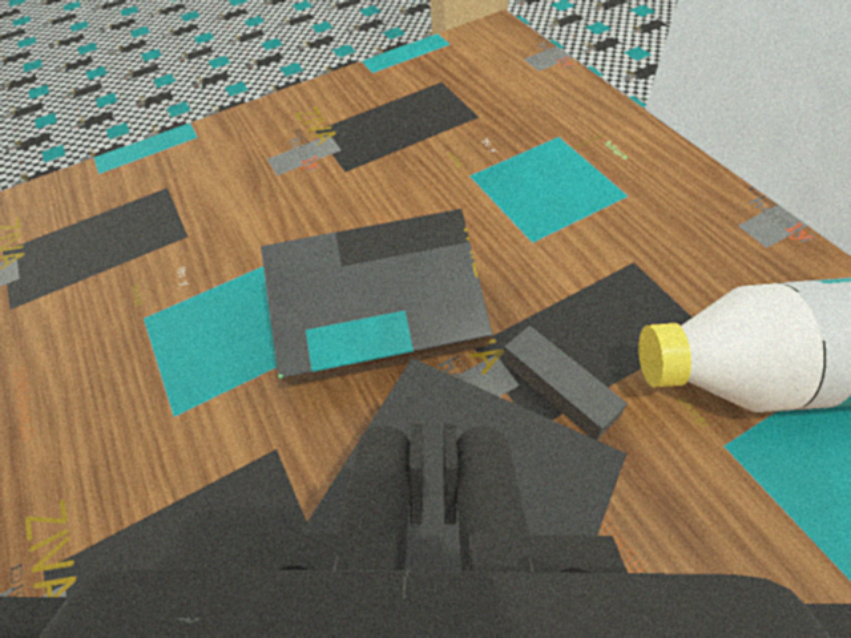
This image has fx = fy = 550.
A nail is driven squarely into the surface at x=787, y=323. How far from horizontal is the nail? 79°.
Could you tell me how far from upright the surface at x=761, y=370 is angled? 33°.
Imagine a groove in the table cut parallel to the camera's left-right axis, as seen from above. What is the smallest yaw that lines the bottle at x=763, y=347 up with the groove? 3°.
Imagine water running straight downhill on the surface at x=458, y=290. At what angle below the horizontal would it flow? 20°.
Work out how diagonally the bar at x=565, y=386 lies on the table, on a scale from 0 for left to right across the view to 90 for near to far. 48°.
